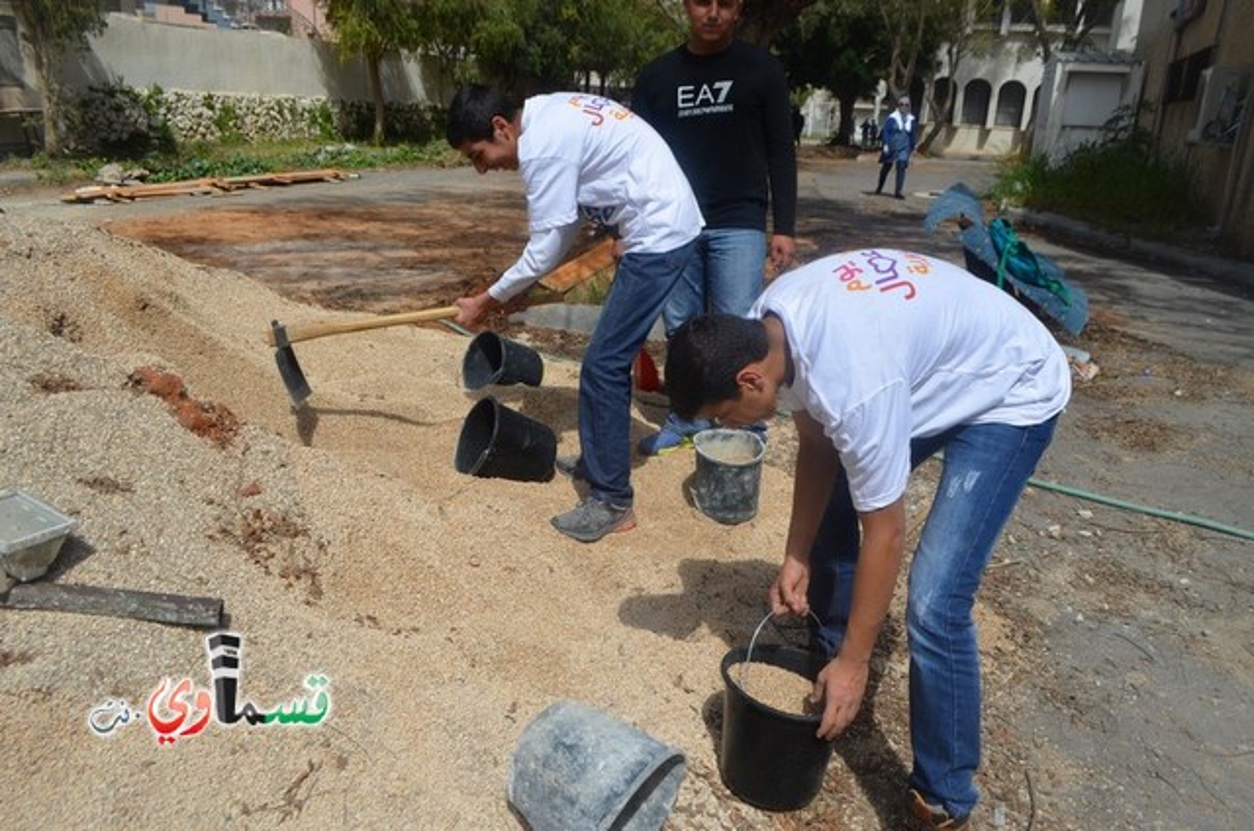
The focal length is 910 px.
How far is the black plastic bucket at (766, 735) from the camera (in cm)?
207.2
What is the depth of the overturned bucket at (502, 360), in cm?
418.0
